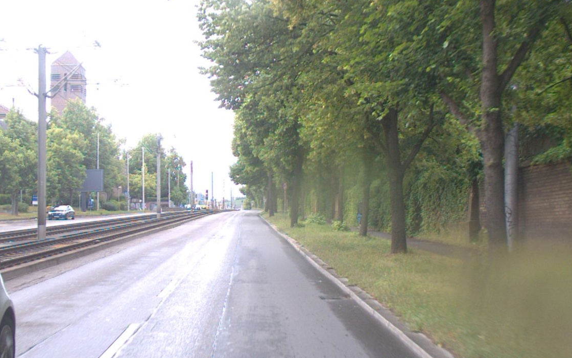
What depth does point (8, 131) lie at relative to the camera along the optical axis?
79.0 m

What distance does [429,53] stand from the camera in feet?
48.7

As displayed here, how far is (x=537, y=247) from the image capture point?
21.7 meters

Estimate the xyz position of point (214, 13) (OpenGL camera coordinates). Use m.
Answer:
(-2.06, 4.56, -23.91)

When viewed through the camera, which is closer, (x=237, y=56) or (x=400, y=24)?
(x=400, y=24)

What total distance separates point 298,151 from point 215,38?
2293cm

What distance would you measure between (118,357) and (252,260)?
1383 cm

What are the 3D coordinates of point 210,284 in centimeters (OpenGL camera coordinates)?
(-139, -185, -1515)

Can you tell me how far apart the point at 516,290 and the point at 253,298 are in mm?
4044

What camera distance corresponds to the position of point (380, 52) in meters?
15.8

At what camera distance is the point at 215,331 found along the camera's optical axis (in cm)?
969

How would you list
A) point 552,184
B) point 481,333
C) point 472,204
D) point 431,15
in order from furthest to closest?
point 472,204 > point 552,184 > point 431,15 > point 481,333

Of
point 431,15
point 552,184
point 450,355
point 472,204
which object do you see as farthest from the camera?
point 472,204

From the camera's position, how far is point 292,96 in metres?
27.3

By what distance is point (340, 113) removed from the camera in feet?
90.5

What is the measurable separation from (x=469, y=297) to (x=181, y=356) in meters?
4.53

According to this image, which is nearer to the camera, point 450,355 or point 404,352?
point 450,355

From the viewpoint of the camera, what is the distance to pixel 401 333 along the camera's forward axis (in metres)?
9.60

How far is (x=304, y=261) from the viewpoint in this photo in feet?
70.5

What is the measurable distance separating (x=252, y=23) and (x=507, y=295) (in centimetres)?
1037

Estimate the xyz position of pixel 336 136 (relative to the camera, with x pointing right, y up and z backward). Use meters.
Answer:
(1.68, 1.34, -27.54)

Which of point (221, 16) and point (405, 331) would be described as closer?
point (405, 331)

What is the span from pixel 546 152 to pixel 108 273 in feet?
36.3
